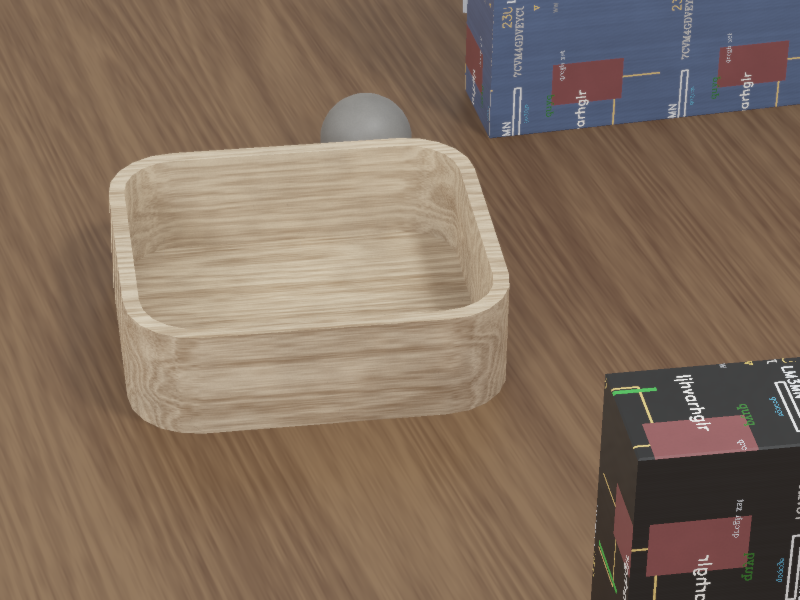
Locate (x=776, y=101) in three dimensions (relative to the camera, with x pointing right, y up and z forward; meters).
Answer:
(0.219, 0.115, 1.712)

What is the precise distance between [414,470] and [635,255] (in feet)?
0.739

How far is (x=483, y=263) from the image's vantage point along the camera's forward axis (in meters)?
1.490

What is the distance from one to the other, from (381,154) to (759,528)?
44.0 cm

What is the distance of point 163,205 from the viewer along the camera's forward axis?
156.1 cm

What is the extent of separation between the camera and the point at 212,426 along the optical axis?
1.445 metres

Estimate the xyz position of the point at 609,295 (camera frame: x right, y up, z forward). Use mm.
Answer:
(110, 2, 1551)

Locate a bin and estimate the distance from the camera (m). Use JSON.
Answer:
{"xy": [306, 267], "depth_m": 1.564}

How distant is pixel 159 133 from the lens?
66.19 inches

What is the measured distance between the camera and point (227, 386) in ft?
4.701

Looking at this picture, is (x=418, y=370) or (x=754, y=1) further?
(x=754, y=1)

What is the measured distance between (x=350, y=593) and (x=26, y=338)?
262 millimetres

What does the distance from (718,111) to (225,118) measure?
28.5cm

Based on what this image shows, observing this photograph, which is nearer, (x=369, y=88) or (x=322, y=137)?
(x=322, y=137)

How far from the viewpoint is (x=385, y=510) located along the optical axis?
1398 mm

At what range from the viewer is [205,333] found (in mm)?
1418

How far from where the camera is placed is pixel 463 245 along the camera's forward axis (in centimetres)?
155.1

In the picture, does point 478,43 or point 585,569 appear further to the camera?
point 478,43
